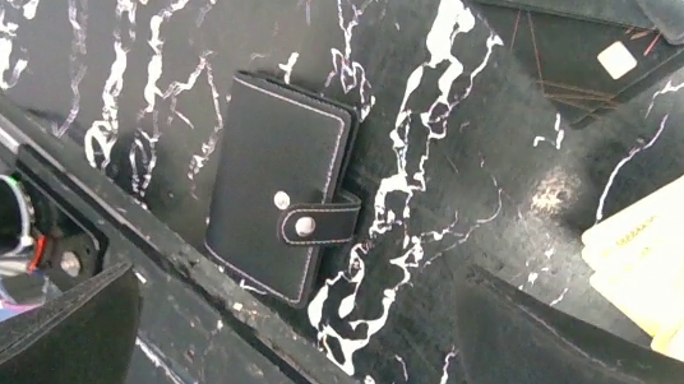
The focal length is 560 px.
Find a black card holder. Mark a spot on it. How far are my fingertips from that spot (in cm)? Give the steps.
Where the fingertips would meet: at (295, 273), depth ≈ 14.9 cm
Black card holder: at (283, 214), depth ≈ 25.2 cm
Forward = object depth − fingertip depth = 25.2 − 14.9 = 10.3 cm
Right of the fingertips ≈ -0.6 cm
Down from the fingertips ≈ -1.3 cm
Distance = √(forward² + right² + down²) = √(10.3² + (-0.6)² + (-1.3)²) = 10.4 cm
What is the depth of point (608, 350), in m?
0.086
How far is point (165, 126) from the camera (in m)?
0.346
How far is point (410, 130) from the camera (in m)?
0.254
